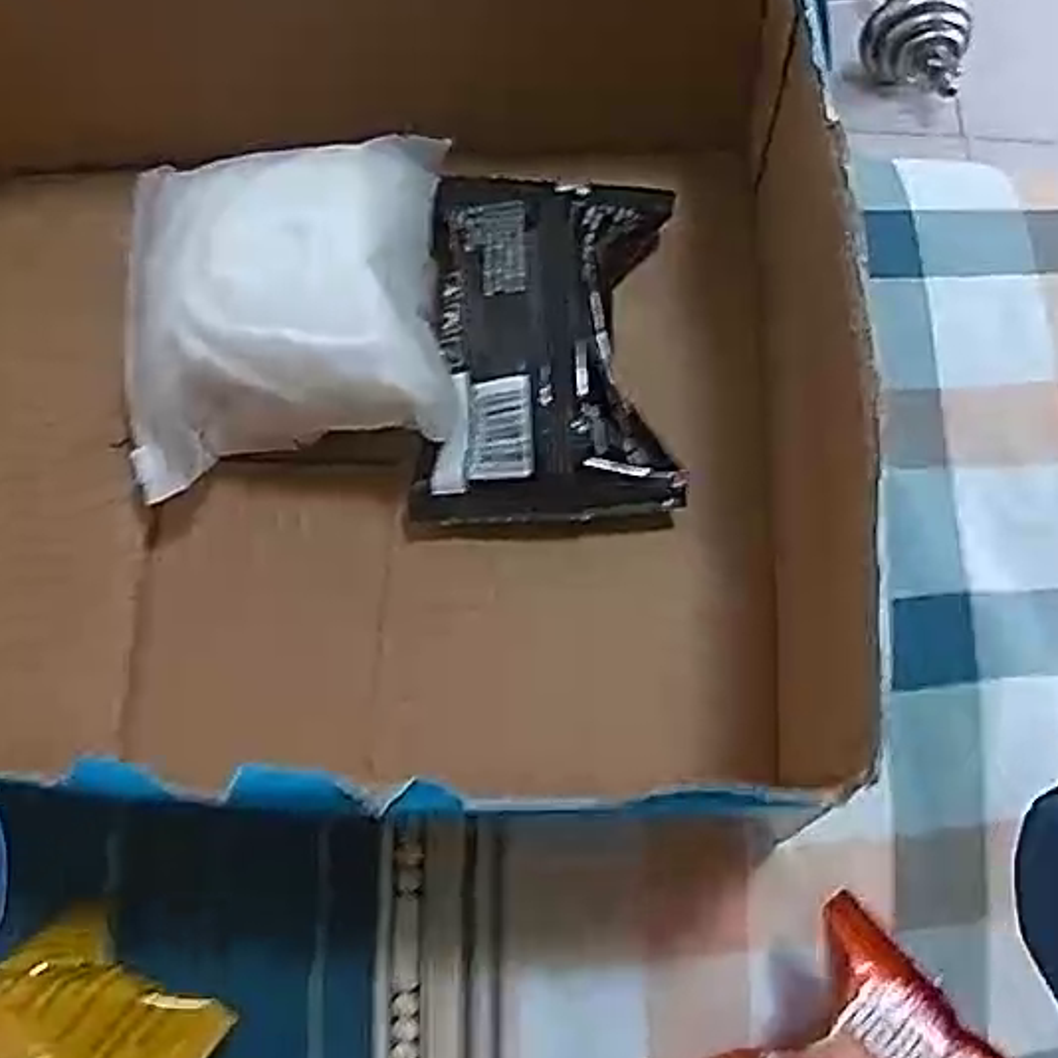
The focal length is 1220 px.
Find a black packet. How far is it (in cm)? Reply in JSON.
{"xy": [553, 359], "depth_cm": 36.6}
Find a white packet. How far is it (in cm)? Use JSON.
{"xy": [278, 317], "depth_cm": 35.0}
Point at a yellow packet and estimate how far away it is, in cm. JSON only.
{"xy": [82, 1041], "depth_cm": 29.8}
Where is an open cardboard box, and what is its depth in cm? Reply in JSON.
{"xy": [38, 599], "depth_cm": 37.6}
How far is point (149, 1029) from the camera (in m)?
0.302
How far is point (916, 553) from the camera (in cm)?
36.7
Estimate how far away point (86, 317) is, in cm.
41.6
